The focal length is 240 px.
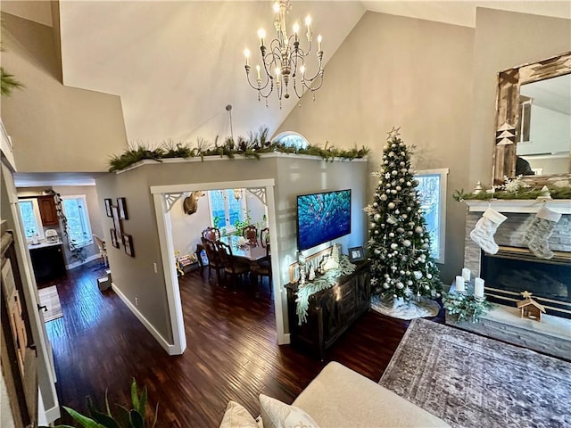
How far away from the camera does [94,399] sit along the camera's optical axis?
99.1 inches

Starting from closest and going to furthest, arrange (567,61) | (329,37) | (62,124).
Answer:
(567,61) < (62,124) < (329,37)

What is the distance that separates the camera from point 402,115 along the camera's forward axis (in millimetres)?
4254

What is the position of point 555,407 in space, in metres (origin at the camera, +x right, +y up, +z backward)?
(2.43, -1.75, -2.16)

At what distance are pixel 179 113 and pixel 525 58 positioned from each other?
16.4ft

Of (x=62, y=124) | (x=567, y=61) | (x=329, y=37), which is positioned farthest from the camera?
(x=329, y=37)

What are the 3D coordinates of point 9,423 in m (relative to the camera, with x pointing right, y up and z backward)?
(-0.97, -0.74, -0.85)

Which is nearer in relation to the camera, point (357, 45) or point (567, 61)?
point (567, 61)

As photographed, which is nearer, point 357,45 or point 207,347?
point 207,347

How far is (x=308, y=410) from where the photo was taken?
65.4 inches

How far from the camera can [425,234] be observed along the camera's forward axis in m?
3.68

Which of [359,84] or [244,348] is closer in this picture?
[244,348]

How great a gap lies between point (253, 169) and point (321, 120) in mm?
3123

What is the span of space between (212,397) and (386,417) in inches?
69.0

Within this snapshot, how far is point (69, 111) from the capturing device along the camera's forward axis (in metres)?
3.32

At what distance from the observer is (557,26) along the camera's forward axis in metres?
2.65

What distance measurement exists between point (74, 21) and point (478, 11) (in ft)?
15.8

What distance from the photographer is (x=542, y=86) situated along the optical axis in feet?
9.26

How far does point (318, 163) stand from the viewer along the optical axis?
138 inches

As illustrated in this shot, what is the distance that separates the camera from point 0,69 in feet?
3.65

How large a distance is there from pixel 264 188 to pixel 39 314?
278 centimetres

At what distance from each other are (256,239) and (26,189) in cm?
641

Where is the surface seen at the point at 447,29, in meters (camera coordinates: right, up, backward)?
(2.47, 2.81, -3.66)
